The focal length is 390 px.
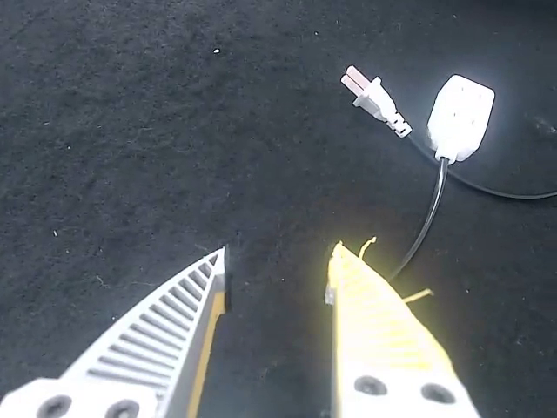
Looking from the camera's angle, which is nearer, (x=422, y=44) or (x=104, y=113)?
(x=104, y=113)

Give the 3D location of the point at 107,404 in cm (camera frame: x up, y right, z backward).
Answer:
(-3.4, -2.7, -6.8)

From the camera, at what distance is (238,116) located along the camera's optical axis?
248mm

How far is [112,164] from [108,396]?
17.1 cm

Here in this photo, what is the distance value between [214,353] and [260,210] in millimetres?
78

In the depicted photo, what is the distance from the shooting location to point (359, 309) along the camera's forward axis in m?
0.100

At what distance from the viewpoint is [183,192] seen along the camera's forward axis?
220 millimetres

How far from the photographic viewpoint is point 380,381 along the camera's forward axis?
0.075 m

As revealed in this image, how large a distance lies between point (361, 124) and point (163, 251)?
0.490 ft

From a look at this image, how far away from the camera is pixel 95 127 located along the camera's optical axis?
229mm

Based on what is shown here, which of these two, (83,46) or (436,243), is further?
(83,46)

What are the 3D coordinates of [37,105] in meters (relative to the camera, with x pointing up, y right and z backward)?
(0.056, -0.133, -0.230)

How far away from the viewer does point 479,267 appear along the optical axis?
22.4cm

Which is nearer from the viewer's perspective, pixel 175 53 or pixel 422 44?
pixel 175 53

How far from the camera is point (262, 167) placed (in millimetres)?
234

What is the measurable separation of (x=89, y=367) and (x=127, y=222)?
0.440 feet

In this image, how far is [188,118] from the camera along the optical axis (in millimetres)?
242
